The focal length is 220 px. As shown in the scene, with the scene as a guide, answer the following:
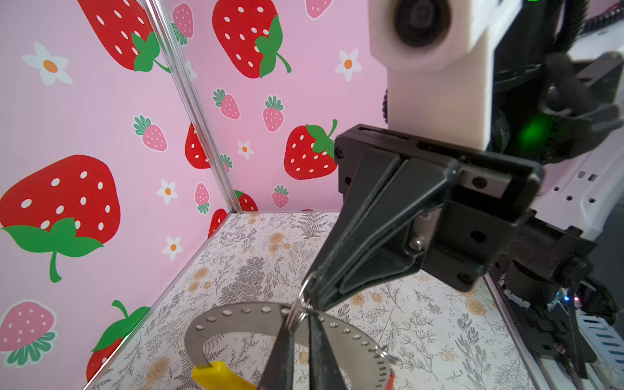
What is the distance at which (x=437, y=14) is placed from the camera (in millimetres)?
73

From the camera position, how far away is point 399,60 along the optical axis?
0.085m

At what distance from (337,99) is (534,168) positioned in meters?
0.544

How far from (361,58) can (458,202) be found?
523 mm

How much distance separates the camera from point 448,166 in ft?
0.338

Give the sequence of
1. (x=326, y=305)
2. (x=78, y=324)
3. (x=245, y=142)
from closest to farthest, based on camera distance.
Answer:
(x=326, y=305), (x=78, y=324), (x=245, y=142)

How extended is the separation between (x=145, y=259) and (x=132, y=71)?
0.433m

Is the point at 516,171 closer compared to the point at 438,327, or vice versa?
the point at 516,171

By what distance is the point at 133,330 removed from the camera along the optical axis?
1.667ft

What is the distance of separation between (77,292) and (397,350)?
601 millimetres

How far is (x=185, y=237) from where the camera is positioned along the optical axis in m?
0.662

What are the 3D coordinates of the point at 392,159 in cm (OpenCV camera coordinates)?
(4.7, -2.2, 11.5)

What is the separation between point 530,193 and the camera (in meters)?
0.095

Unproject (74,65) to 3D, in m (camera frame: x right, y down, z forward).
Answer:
(-0.447, -0.258, 0.428)

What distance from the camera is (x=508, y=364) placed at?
0.315m

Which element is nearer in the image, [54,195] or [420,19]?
[420,19]

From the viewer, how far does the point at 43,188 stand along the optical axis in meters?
0.385
